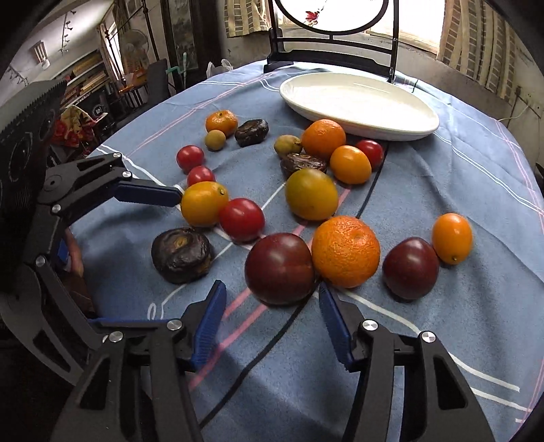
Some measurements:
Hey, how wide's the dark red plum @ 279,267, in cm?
3.8cm
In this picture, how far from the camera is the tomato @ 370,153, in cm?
17.5cm
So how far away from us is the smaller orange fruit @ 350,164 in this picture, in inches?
6.4in
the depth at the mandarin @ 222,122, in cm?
23.1cm
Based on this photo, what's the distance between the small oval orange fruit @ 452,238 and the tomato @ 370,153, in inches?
4.3in
